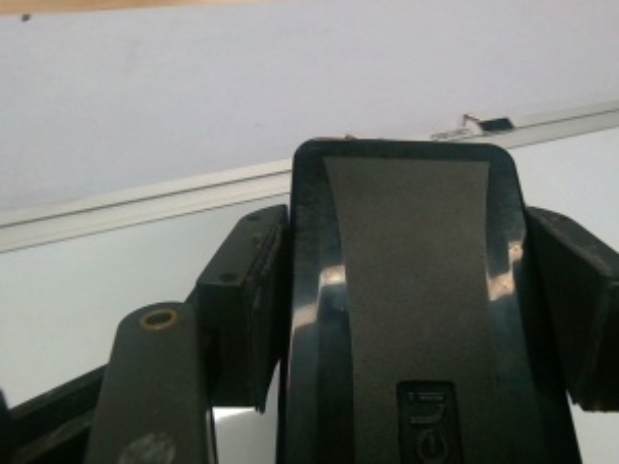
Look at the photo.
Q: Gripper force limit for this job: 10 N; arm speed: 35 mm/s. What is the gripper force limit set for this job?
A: 10 N
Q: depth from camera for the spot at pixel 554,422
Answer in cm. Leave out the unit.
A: 6.5
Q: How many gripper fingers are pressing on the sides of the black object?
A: Two
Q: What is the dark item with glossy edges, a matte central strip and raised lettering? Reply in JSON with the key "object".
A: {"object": "black eraser"}
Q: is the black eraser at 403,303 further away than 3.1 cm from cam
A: yes
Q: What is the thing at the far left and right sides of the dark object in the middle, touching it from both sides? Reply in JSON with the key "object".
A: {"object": "gripper fingers"}
